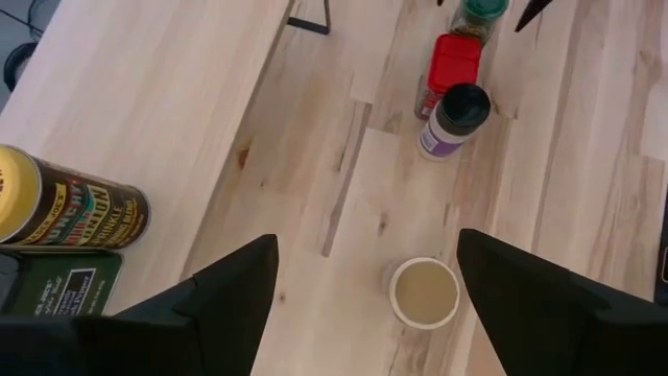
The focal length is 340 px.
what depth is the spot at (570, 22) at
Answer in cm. 44.2
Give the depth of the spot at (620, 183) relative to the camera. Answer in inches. 15.8
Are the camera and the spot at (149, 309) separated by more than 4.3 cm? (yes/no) yes
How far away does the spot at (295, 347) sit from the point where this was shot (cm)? 37.6
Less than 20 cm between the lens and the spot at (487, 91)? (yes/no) no
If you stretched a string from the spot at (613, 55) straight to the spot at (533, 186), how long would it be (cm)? 21.0
